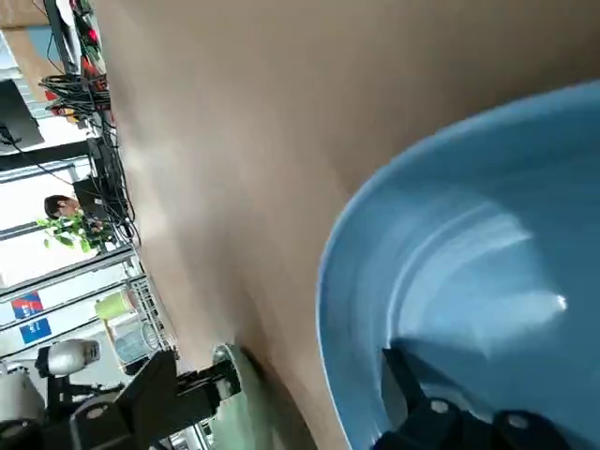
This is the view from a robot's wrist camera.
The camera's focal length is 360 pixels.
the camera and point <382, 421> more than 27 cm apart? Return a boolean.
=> false
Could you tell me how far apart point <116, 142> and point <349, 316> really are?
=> 75 cm
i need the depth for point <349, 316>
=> 14 cm
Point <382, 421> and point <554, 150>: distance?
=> 12 cm
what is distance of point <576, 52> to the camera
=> 7 cm
